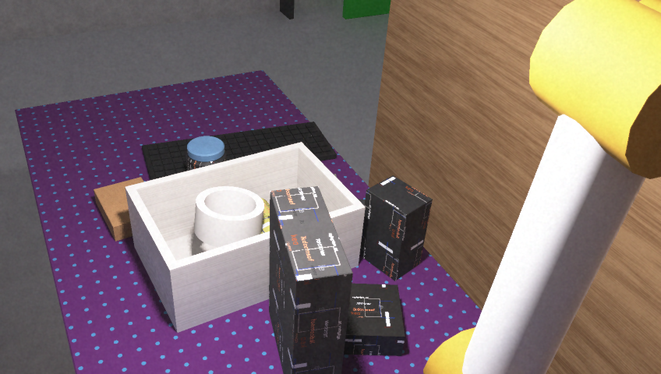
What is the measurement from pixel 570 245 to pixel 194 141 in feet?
2.41

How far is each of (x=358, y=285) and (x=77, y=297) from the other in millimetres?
411

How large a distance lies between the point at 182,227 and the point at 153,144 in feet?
0.90

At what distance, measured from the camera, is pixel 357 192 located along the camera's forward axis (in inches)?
46.29

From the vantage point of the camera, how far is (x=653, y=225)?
42.36 inches

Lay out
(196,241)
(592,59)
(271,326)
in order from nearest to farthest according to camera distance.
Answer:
(592,59) < (271,326) < (196,241)

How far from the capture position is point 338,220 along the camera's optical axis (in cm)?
93.2

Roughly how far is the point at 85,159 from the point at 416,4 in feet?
2.79

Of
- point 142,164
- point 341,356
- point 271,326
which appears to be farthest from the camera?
point 142,164

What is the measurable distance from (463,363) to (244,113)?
0.88 m

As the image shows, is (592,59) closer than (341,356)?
Yes

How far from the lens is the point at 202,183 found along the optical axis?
100.4cm

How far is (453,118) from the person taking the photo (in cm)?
151.2

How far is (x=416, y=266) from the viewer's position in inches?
40.29

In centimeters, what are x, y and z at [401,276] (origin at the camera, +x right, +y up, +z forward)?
(11.1, -14.2, 100.1)

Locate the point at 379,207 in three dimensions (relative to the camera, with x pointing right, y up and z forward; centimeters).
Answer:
(7.3, -3.1, 95.3)

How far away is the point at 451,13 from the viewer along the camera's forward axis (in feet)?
4.69

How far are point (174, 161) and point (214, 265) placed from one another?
39.7 cm

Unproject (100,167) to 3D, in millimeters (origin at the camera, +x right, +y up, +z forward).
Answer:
(-430, 36, 1188)

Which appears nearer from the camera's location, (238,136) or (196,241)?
(196,241)

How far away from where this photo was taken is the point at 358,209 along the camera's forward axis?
0.94 meters

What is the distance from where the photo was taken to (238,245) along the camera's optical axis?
2.818 feet

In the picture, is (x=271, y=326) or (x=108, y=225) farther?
(x=108, y=225)
